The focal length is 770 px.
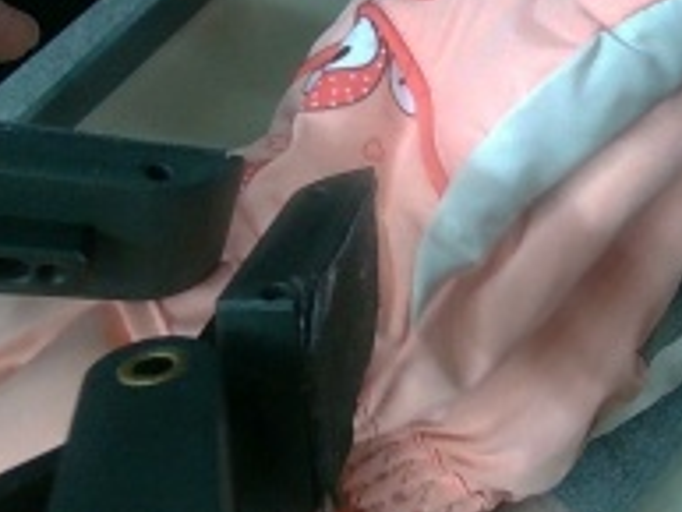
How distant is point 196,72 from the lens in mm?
229

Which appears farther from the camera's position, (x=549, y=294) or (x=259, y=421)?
(x=549, y=294)

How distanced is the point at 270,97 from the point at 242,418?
7.20 inches

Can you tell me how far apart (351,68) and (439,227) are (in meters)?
0.03

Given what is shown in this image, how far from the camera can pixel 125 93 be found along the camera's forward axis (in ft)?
0.73

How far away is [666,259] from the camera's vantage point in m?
0.12

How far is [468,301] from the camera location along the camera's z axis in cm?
11.2

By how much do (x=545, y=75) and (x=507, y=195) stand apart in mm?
17

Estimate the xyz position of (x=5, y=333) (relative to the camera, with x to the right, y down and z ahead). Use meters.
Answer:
(-0.047, 0.011, 0.120)

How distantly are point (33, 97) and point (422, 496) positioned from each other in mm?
150

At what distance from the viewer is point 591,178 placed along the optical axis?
106 mm

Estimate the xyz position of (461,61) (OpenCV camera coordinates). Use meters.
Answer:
(0.018, -0.028, 0.109)

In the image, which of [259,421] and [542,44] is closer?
[259,421]

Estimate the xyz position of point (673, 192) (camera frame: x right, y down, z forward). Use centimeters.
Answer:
(5.5, -1.0, 12.0)

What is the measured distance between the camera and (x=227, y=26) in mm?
223

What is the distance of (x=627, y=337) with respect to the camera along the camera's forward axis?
0.13m

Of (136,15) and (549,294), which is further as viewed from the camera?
(136,15)

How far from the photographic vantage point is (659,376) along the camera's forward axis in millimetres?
156

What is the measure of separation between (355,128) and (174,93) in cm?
12.8

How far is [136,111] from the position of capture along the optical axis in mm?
229

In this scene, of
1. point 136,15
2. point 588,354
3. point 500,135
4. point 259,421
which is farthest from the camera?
point 136,15

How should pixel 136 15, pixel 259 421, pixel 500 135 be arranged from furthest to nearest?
pixel 136 15 → pixel 500 135 → pixel 259 421

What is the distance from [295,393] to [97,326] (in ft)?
0.19
